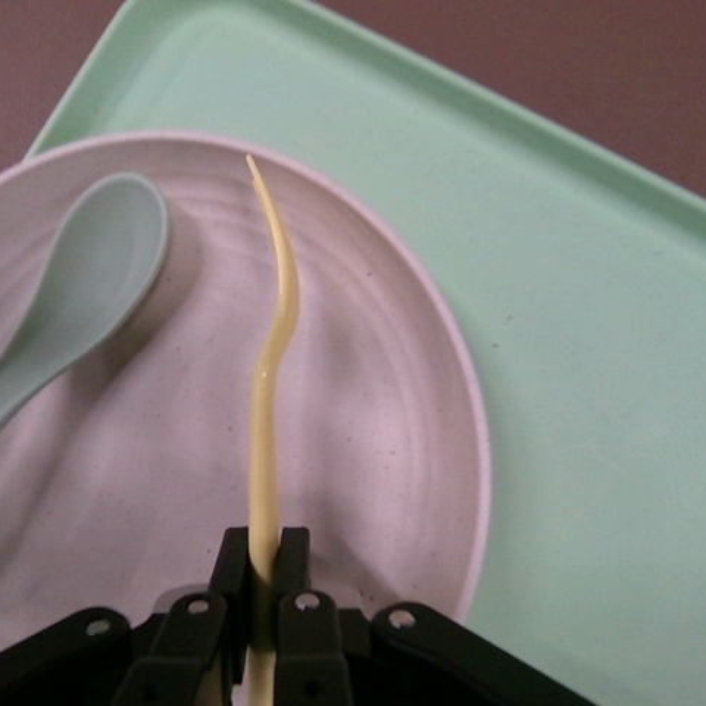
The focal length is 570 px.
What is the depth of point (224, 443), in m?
0.181
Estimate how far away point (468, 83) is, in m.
0.176
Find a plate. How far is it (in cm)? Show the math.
Location: (103, 499)
Edges: (108, 137), (173, 587)
Span in pixels = √((173 - 108)² + (587 - 137)²) = 455 px
True span ≈ 13.9 cm
Depth = focal length × true span / span in pixels = 570 × 13.9 / 455 = 17.4 cm
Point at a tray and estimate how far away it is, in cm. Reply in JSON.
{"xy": [611, 297], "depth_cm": 17.4}
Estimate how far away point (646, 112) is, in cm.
17.9
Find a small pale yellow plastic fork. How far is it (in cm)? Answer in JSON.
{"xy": [264, 489], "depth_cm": 15.2}
